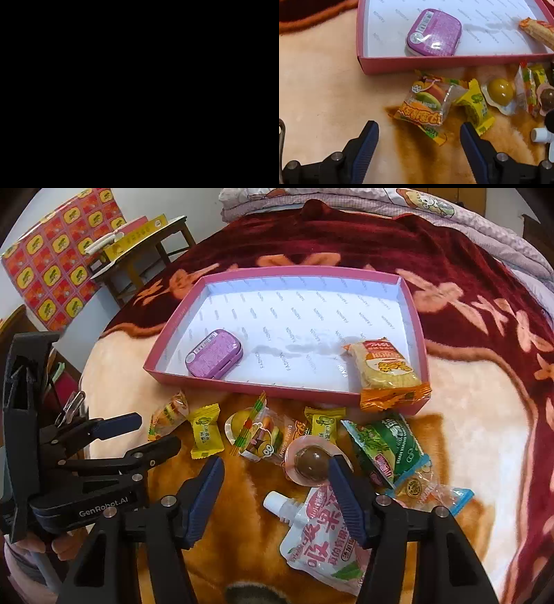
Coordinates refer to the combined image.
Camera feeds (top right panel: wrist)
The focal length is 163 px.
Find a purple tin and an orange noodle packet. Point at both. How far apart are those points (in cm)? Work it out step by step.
Purple tin: at (434, 31), depth ~ 15.1 cm
Orange noodle packet: at (548, 36), depth ~ 15.0 cm
Offset across the image ~ 14.9 cm
Depth offset = 15.1 - 15.0 = 0.1 cm
Straight-line distance = sqrt(offset across the image**2 + depth offset**2) = sqrt(14.9**2 + 0.1**2) = 14.9 cm
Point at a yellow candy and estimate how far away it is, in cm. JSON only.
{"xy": [475, 108], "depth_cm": 12.6}
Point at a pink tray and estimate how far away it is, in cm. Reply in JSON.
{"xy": [398, 62], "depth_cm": 13.0}
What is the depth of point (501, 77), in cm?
15.0
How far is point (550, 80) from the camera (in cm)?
16.4
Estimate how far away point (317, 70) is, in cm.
14.9
